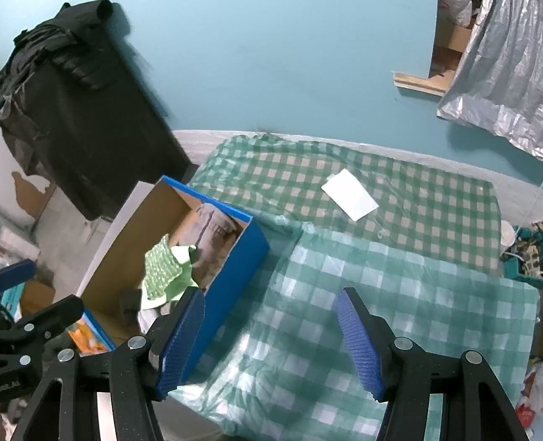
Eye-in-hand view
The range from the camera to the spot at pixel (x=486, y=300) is 320 mm.
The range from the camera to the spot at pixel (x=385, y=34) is 503 mm.
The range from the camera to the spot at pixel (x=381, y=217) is 801 mm.
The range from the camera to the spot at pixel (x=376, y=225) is 792 mm.
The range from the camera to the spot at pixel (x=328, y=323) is 379 mm.
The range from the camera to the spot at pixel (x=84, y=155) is 781 mm.
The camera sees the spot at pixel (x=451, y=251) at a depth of 684 mm.
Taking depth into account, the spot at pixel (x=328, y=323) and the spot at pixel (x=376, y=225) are 506 mm apart.
